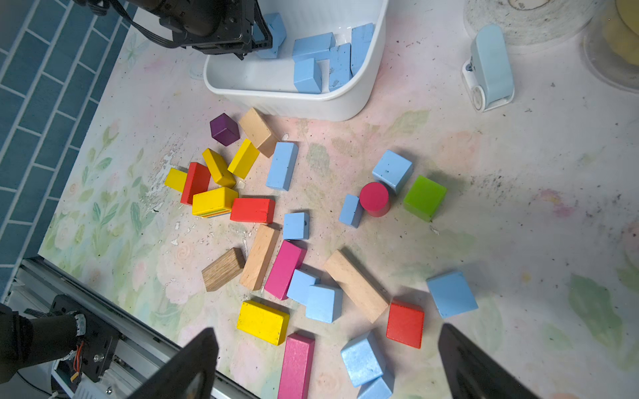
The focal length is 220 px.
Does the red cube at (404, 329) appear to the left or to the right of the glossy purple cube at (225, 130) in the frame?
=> right
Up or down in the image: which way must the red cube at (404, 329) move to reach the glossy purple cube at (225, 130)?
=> up
